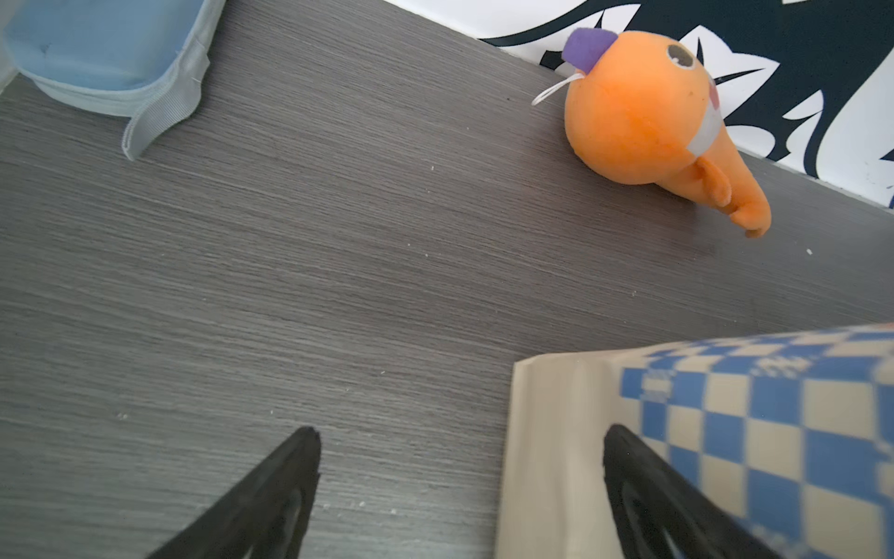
### Determine if the end effector, advanced 4in along its pointing direction, would still be short of the orange plush toy at pixel (638,117).
1: Yes
2: No
1: Yes

### Which direction, left or right, aligns the end effector with the blue pouch at pixel (96,43)?
1: left
2: right
1: left

### You're looking through the wrist camera. How would you move to aim straight at the orange plush toy at pixel (638,117)?
1: left by 5in, then down by 3in
2: right by 5in, then down by 3in
3: right by 5in, then up by 3in
4: left by 5in, then up by 3in
3: right by 5in, then up by 3in

### Estimate how much forward motion is left before the fingertips come level with the blue pouch at pixel (96,43).
1: 6in
2: 19in
3: 11in
1: 6in

### As viewed from the wrist camera, by how much is the blue pouch at pixel (96,43) above or below the gripper's line?
1: down by 5in
2: up by 5in
2: up by 5in

